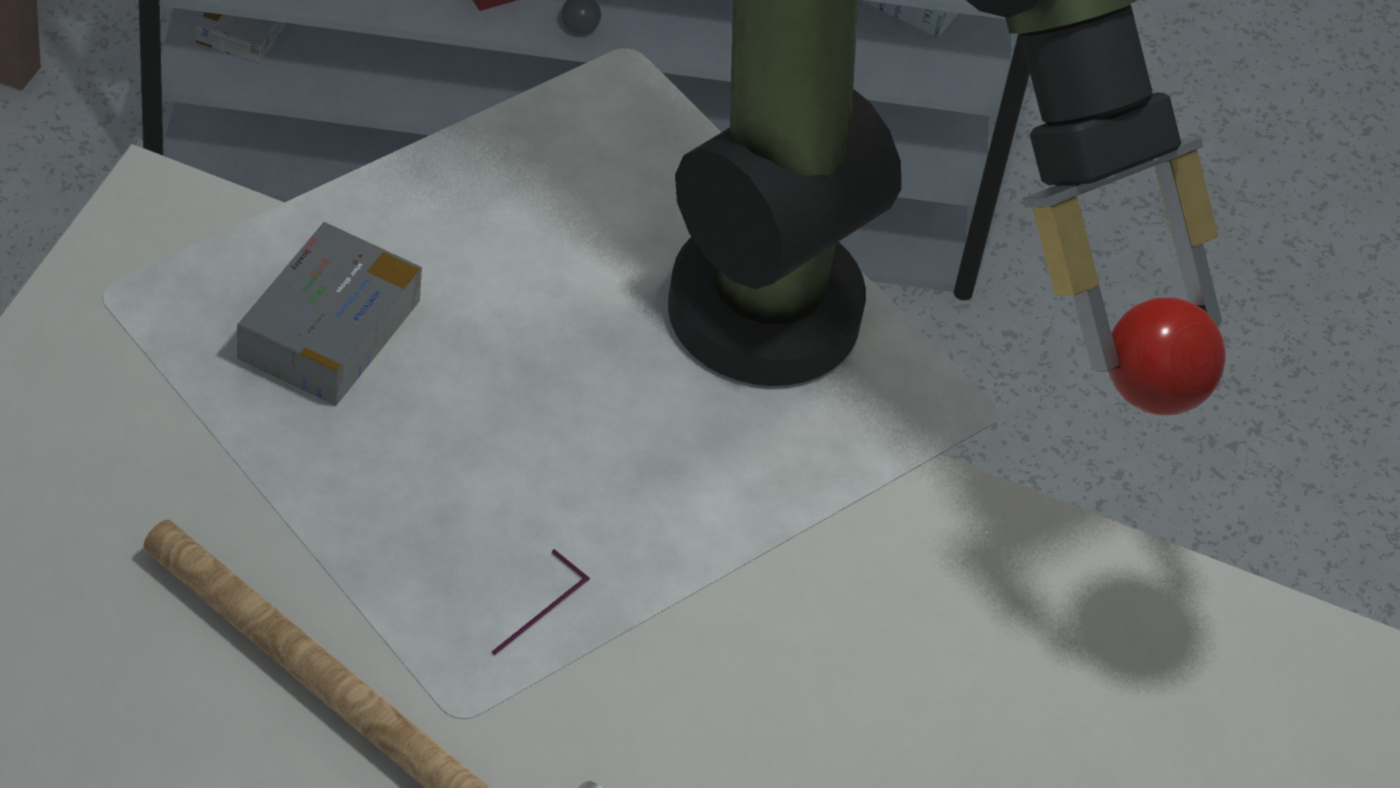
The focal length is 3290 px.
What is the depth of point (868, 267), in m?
3.44
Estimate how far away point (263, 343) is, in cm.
215.3
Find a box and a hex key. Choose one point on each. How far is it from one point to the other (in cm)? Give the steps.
Box: pixel (329, 313), depth ≈ 216.6 cm
Hex key: pixel (550, 606), depth ≈ 207.3 cm
Difference across the image ≈ 24.0 cm
Depth difference = 216.6 − 207.3 = 9.3 cm
Total distance = √(difference across the image² + depth difference²) = √(24.0² + 9.3²) = 25.7 cm
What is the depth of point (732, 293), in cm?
219.8
